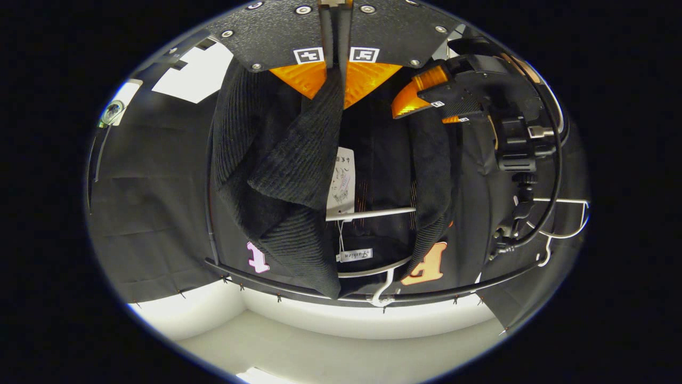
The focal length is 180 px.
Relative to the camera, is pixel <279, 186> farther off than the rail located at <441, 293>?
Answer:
no
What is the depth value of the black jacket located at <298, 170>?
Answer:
roughly 11.4 centimeters
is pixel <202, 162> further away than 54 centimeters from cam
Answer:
yes
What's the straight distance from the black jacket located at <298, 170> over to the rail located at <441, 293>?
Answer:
roughly 35.8 centimeters
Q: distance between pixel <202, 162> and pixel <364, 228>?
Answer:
roughly 135.1 centimeters
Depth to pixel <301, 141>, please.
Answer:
roughly 10.9 centimeters
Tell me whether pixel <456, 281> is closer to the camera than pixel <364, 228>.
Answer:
no
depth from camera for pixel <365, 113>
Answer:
roughly 23.7 centimeters
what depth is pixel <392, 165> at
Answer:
roughly 23.9 centimeters
